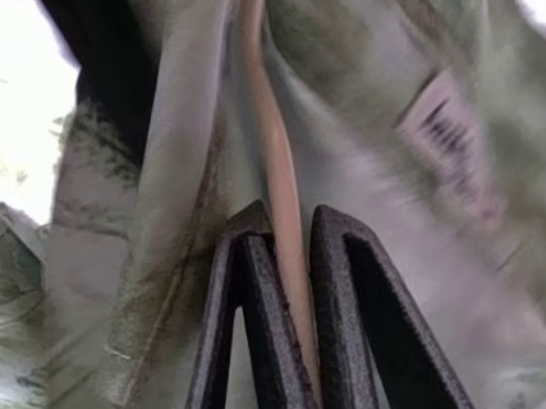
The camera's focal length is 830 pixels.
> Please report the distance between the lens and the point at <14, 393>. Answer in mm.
317 millimetres.
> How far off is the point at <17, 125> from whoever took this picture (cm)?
40.8 centimetres.
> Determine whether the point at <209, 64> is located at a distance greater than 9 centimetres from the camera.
Yes.
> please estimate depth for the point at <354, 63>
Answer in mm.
145 millimetres.
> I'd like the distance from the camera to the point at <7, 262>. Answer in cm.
36.7 centimetres.
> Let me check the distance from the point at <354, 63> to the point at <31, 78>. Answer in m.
0.366 metres.
